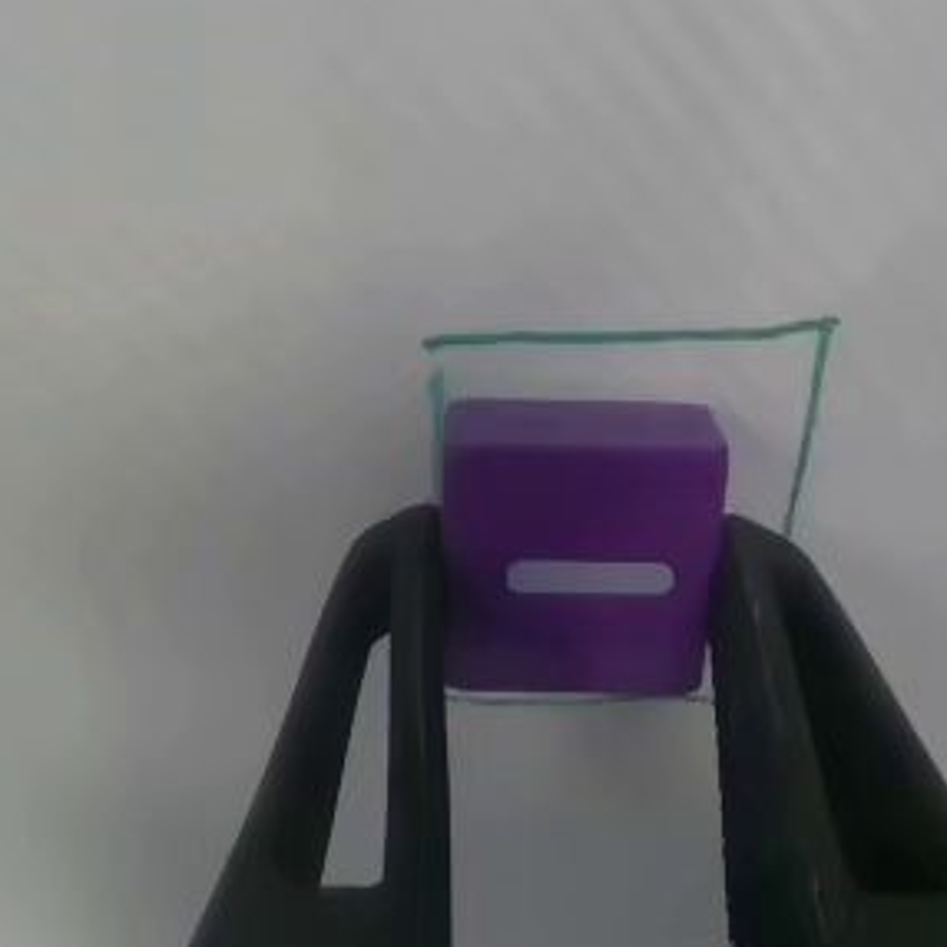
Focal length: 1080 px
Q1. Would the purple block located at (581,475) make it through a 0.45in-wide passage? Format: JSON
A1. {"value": false}

